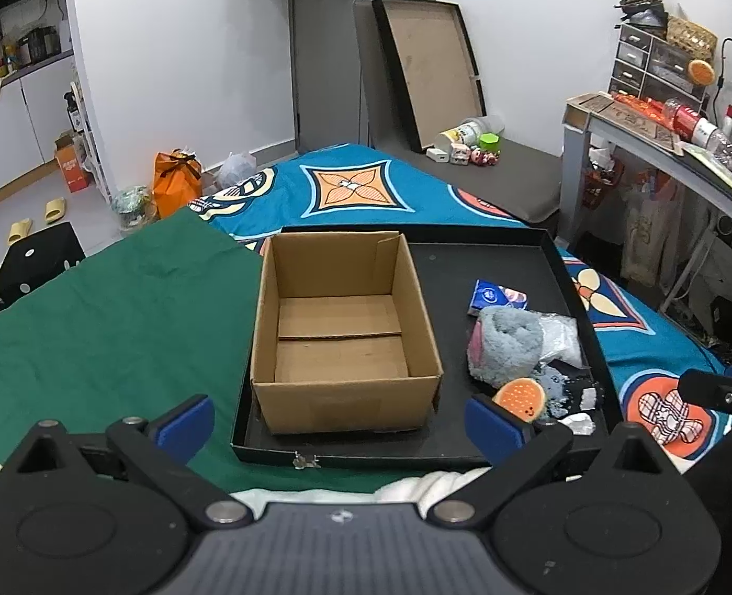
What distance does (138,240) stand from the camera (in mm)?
544

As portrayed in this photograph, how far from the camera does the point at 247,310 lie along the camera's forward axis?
17.69 inches

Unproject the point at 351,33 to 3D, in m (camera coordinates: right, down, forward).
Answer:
(-0.036, -0.933, 1.151)

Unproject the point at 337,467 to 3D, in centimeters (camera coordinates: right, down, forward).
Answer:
(-2.2, 14.2, 30.5)

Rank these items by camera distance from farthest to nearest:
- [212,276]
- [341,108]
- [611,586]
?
1. [341,108]
2. [212,276]
3. [611,586]

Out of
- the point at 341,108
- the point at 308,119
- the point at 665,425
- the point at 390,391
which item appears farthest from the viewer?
the point at 308,119

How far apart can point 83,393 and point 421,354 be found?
0.372 meters

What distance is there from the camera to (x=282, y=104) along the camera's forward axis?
60.61 inches

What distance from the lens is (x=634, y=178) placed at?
671 mm

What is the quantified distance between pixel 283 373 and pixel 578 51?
0.951m

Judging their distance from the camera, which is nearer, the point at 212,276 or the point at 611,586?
the point at 611,586

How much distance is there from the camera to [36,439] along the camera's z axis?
0.064 m

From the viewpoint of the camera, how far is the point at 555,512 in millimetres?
54

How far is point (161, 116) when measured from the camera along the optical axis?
1191mm

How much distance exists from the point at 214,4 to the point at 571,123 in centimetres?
130.8

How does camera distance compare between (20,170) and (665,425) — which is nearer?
(665,425)

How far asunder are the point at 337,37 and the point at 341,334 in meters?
1.278

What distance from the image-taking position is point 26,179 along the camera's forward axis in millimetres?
1582

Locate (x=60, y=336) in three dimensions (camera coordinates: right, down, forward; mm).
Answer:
(-402, 51, 398)

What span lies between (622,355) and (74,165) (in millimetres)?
2121

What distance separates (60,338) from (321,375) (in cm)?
36.0

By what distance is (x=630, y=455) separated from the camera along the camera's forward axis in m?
0.076
